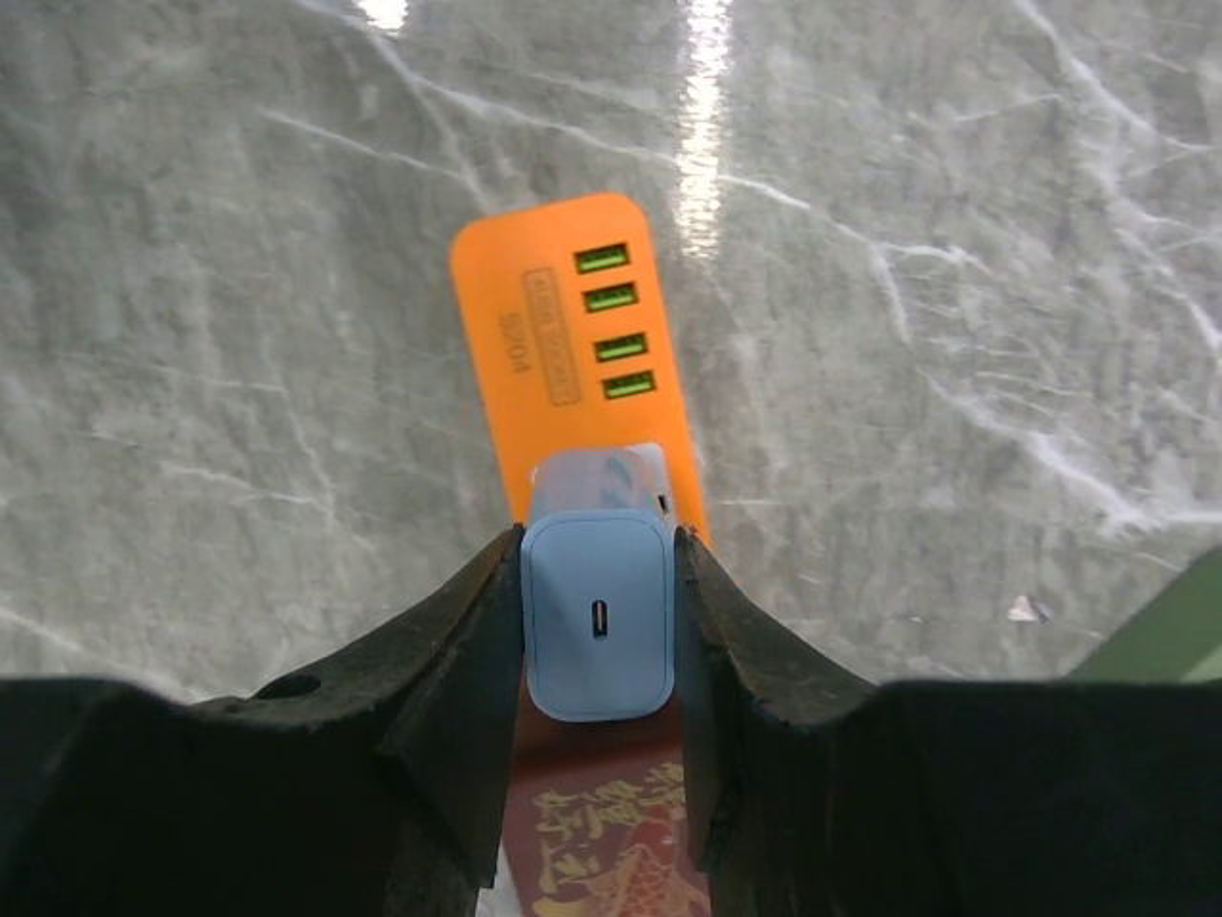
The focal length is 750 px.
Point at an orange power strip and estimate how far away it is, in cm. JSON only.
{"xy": [558, 287], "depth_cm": 17.9}
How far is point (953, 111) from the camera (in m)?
0.201
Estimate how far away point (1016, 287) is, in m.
0.211
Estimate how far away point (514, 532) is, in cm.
14.1
